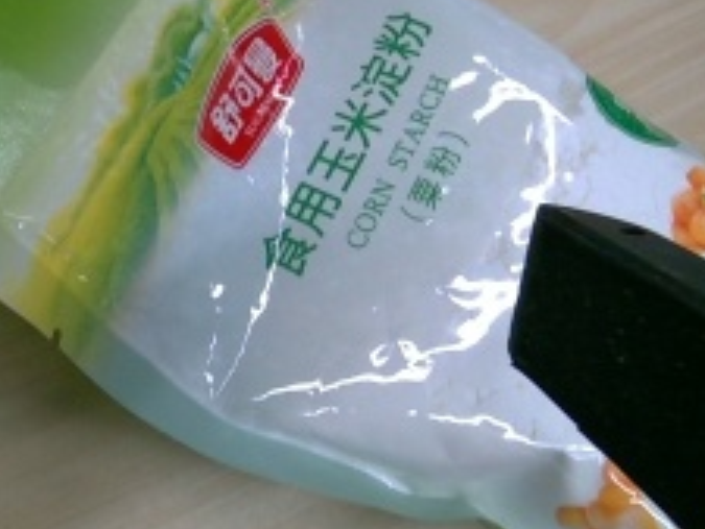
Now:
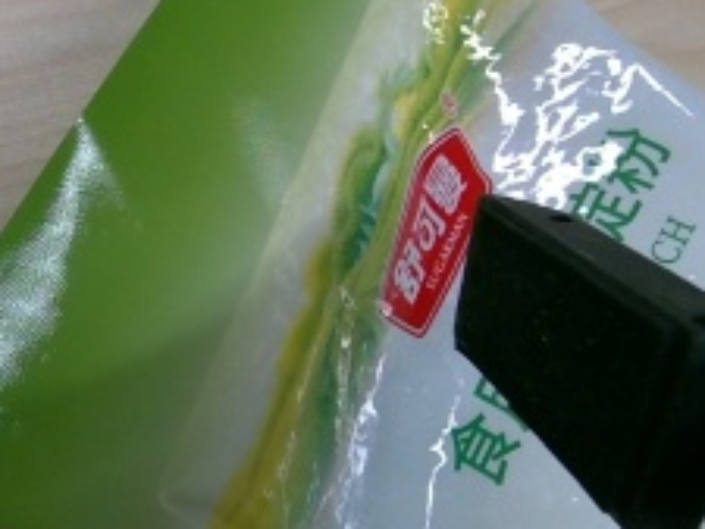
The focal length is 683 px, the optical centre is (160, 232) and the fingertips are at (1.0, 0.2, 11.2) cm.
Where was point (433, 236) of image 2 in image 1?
[251, 97]
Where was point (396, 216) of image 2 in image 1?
[211, 72]
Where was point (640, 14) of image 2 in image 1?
out of view
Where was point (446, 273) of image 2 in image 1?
[262, 126]
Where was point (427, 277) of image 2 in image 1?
[245, 126]
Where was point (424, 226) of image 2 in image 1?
[242, 88]
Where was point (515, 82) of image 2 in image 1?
out of view
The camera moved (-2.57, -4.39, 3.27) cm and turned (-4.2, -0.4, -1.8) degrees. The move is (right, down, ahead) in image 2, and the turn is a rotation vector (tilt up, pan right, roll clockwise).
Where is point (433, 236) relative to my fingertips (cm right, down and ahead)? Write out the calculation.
In image 1: (251, 97)
Lens distortion: small
Without the rotation = (251, 97) rotated by (4.2, 0.4, 1.8) degrees = (263, 47)
Disparity in y = 47 − 236 = -189 px
Pixels from centre = 47 − 232 = -185 px
Depth = (focal length × move down − pixels from centre × move ahead) ÷ disparity = (683 × (-4.39) − (-185) × 3.27) ÷ (-189) = (-2998.37 − (-604.95)) ÷ (-189) = -2393.42 ÷ (-189) = 12.7 cm
Right of the camera = (x − centre x) × depth ÷ focal length = (433 − 160) × 12.7 ÷ 683 = 5.1 cm
Down from the camera = (y − centre y) × depth ÷ focal length = (236 − 232) × 12.7 ÷ 683 = 0.1 cm
From the fingertips = (right, down, depth) − fingertips = (5.1, 0.1, 12.7) − (1.0, 0.2, 11.2) = (4.1, -0.1, 1.5) cm
Between the fingers? no
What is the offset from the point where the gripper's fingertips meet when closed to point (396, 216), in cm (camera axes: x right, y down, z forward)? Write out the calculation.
In image 1: (211, 72)
Lens distortion: small
Without the rotation = (211, 72) rotated by (4.2, 0.4, 1.8) degrees = (223, 20)
Disparity in y = 20 − 216 = -196 px
Pixels from centre = 20 − 232 = -212 px
Depth = (focal length × move down − pixels from centre × move ahead) ÷ disparity = (683 × (-4.39) − (-212) × 3.27) ÷ (-196) = (-2998.37 − (-693.24)) ÷ (-196) = -2305.13 ÷ (-196) = 11.8 cm
Right of the camera = (x − centre x) × depth ÷ focal length = (396 − 160) × 11.8 ÷ 683 = 4.1 cm
Down from the camera = (y − centre y) × depth ÷ focal length = (216 − 232) × 11.8 ÷ 683 = -0.3 cm
From the fingertips = (right, down, depth) − fingertips = (4.1, -0.3, 11.8) − (1.0, 0.2, 11.2) = (3.1, -0.5, 0.6) cm
Between the fingers? maybe
